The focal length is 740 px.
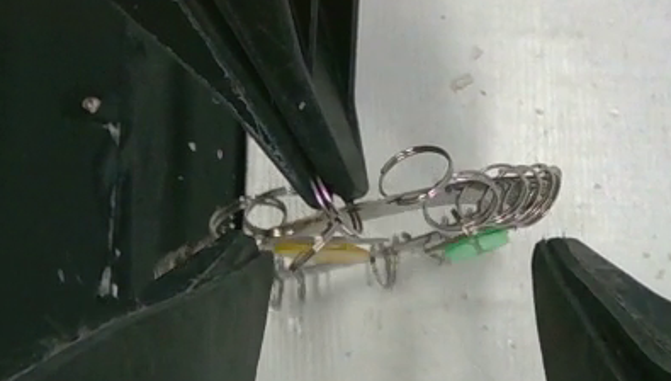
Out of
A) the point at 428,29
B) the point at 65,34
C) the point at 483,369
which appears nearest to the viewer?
the point at 483,369

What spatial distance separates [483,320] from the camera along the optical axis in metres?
0.35

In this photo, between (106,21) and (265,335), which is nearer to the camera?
(265,335)

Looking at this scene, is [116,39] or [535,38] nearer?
[535,38]

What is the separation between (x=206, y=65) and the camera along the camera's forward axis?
0.18m

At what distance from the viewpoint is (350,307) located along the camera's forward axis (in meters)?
0.36

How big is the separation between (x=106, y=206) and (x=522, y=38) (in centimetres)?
22.6

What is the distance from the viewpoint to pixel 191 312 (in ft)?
0.34

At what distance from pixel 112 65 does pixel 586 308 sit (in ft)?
1.10

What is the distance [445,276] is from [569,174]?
0.08m

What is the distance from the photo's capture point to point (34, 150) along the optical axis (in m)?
0.39

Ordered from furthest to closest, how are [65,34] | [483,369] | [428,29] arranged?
[65,34] → [428,29] → [483,369]

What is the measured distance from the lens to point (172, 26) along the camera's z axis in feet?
0.56

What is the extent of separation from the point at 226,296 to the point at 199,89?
0.907 ft

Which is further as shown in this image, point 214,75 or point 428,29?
point 428,29

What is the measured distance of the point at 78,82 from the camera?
0.40 meters

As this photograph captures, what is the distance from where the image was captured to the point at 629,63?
35.6 cm

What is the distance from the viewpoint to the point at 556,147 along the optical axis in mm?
356

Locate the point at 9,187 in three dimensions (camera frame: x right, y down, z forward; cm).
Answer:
(-16.4, -0.2, 39.2)

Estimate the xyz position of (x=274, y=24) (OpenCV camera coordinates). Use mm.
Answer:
(-13, -38, 169)

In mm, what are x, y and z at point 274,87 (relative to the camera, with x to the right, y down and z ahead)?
(-14, -24, 177)

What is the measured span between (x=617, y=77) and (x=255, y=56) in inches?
9.62
